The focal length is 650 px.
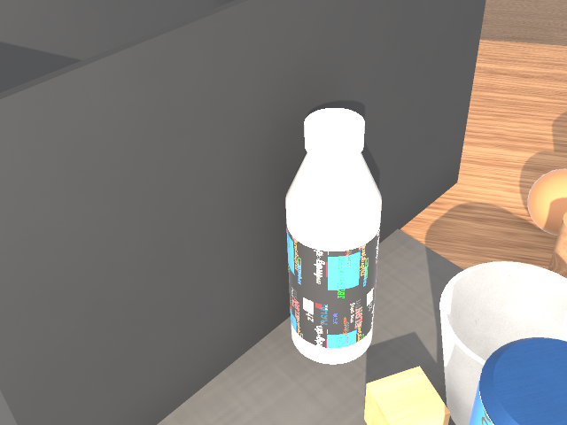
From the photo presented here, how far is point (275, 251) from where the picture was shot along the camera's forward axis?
1.272 feet

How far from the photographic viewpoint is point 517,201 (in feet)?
1.720

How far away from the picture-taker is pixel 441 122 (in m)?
0.479

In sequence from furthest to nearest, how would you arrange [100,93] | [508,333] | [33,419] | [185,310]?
[508,333]
[185,310]
[33,419]
[100,93]

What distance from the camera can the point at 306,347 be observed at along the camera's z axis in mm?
400

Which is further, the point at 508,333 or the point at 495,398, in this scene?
the point at 508,333

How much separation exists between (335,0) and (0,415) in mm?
267

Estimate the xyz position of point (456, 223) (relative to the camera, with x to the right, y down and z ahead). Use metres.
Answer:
(0.134, 0.009, 0.505)

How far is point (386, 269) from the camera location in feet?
1.523

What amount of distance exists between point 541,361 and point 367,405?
0.144 m

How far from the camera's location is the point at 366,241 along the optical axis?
0.346m

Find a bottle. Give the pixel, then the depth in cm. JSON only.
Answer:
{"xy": [333, 240], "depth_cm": 33.8}

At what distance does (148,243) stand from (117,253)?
1.7 cm

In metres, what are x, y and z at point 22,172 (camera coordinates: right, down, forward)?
(-0.096, -0.015, 0.241)

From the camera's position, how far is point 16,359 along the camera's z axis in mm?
276

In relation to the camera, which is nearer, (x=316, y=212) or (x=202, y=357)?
(x=316, y=212)

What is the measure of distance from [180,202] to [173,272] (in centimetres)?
3.9

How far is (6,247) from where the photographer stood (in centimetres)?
24.9
